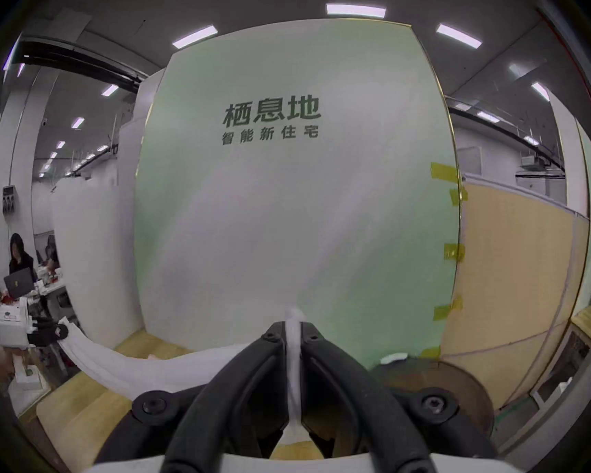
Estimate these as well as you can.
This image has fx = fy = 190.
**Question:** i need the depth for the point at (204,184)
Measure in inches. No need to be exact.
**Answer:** About 22 inches.

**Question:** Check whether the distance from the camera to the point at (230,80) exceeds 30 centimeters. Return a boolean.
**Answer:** true

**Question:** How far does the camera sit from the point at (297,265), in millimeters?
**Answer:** 523 millimeters, roughly.

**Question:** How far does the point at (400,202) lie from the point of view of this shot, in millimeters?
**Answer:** About 471 millimeters.

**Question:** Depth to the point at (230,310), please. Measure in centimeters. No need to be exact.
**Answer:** About 56 centimeters.

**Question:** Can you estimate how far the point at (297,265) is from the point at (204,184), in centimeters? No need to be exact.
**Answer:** That's roughly 38 centimeters.

